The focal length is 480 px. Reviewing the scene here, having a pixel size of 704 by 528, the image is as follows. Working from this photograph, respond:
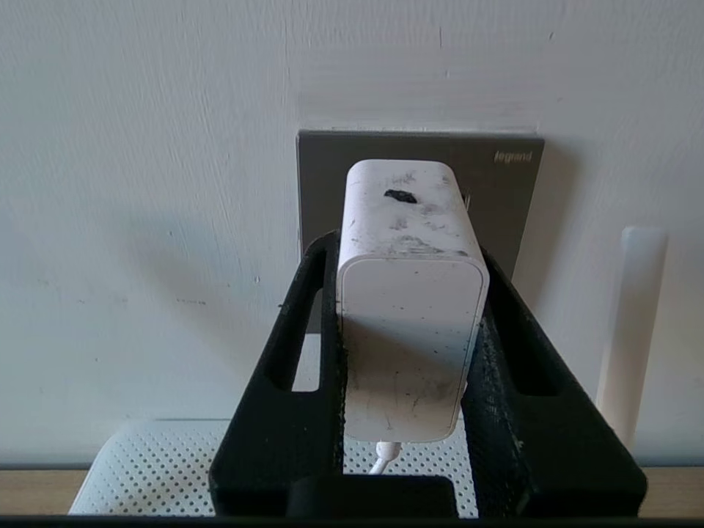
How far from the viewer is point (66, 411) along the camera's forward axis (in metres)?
0.245

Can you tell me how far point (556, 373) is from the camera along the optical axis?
82 mm

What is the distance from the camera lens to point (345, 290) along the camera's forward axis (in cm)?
9.5

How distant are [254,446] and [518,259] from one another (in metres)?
0.163

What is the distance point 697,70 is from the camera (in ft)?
0.559

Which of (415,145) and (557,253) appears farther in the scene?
(557,253)

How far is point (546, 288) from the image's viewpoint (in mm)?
216

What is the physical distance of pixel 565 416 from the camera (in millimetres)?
74

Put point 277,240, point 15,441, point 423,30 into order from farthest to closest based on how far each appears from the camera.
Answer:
point 15,441 → point 277,240 → point 423,30

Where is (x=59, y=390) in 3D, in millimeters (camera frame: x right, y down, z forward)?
(-147, 63, 237)

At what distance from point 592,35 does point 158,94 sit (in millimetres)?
153

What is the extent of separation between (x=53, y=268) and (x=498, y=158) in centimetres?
18.7

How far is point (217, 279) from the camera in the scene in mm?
207

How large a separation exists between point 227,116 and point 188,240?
0.179 feet

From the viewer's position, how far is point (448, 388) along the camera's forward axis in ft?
0.354

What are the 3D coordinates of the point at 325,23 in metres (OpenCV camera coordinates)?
(-0.009, -0.081, 0.161)

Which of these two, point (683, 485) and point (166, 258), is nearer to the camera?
point (166, 258)

